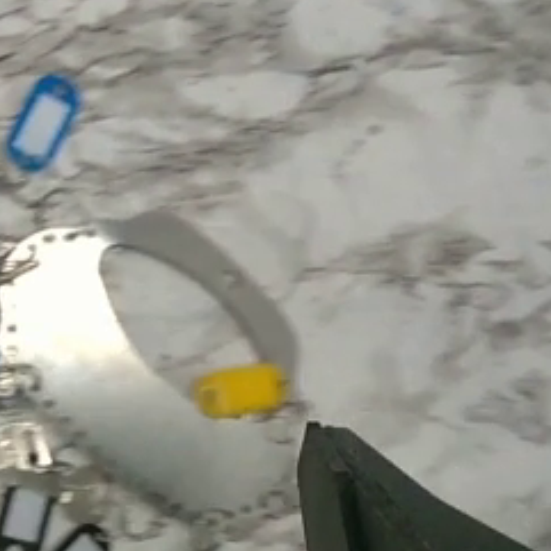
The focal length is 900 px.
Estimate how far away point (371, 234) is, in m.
0.479
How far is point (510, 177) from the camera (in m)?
0.527
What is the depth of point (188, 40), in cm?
44.2
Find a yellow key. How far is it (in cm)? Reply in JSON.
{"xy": [250, 389], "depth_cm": 42.7}
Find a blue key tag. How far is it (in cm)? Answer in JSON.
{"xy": [42, 126], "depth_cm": 40.5}
